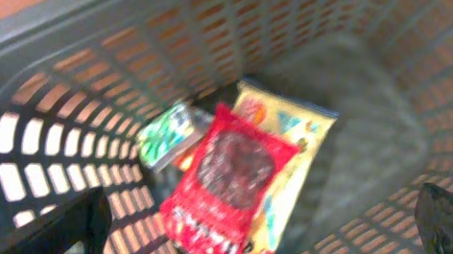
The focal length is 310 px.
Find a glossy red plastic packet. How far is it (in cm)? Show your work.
Position in the image: (210, 208)
Endpoints: (188, 169), (257, 209)
Apparent size = sqrt((257 - 188)^2 + (209 - 169)^2) = 80 px
Real size: about 9.2 cm
Distance = focal length * real size / apparent size = 310 * 9.2 / 80 = 35.6 cm
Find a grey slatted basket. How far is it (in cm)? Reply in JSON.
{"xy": [393, 16], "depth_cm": 37.6}
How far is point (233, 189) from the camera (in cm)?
35.0
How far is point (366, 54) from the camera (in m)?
0.456
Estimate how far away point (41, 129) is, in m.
0.248
